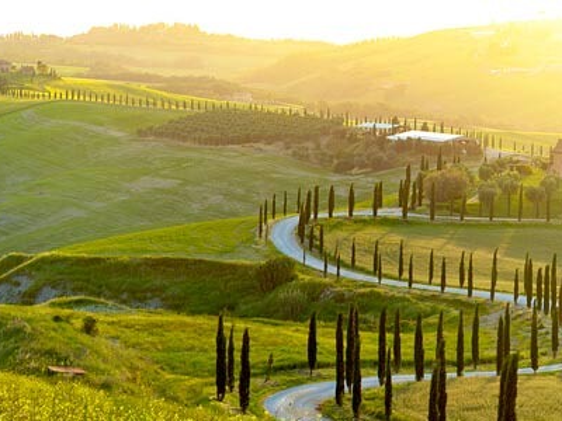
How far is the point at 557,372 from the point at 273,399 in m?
17.4

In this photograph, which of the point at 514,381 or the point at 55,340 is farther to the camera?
the point at 55,340

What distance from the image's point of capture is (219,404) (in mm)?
60487

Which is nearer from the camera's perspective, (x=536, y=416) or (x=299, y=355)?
(x=536, y=416)

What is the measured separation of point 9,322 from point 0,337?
3.12 meters

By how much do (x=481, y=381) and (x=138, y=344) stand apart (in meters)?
21.1

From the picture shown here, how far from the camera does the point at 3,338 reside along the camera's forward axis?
6735cm

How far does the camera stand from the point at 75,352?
213 feet

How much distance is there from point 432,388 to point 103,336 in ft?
88.5

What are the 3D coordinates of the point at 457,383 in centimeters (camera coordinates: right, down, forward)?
(950, 935, 6942)

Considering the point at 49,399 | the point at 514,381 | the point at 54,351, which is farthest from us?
the point at 54,351

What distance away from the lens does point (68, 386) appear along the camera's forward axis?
50.7 m

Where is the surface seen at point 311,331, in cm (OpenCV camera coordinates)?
(169, 679, 7210)

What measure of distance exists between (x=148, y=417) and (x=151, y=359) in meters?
31.1

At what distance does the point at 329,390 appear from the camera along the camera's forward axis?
67.8 m

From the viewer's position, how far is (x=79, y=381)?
2263 inches

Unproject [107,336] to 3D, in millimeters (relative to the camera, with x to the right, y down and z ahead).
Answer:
(-10570, 7672, 79075)

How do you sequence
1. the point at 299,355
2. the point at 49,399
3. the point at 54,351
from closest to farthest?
the point at 49,399
the point at 54,351
the point at 299,355

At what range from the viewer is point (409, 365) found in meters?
75.4

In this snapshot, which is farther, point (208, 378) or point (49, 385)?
point (208, 378)

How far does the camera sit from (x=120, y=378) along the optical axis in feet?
203

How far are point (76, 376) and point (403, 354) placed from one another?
2582 centimetres

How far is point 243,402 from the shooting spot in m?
63.2
